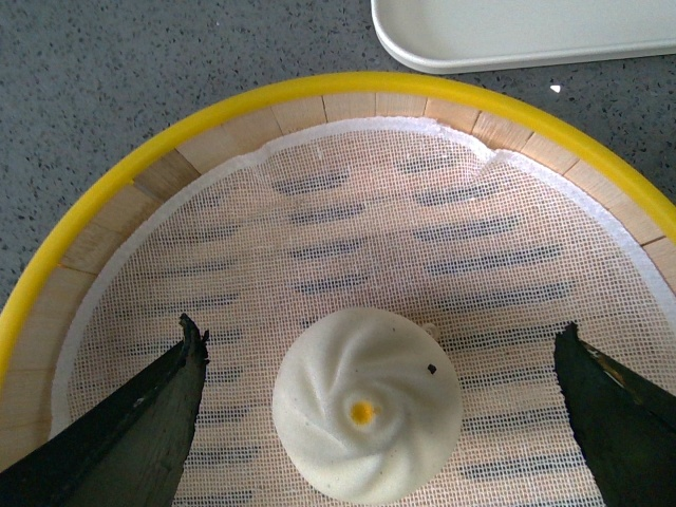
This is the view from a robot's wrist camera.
* **distance camera to the small white pleated bun at <363, 418>:** 11 cm
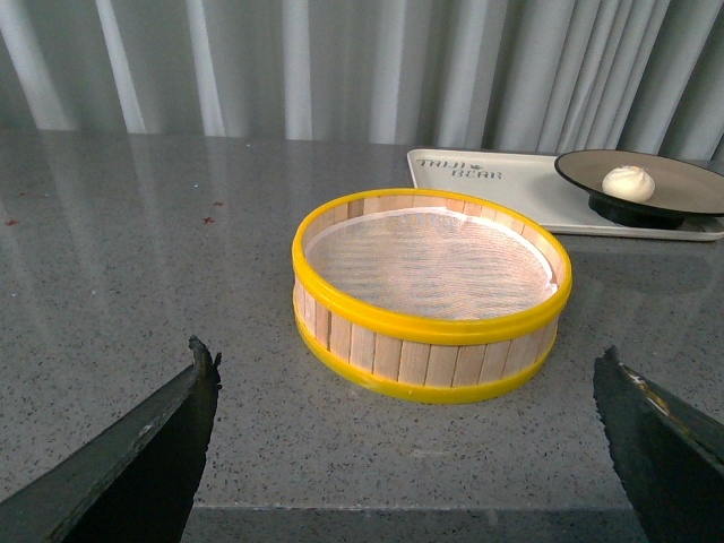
* **distance camera to the steamer basket at <430, 294>:** 37 cm
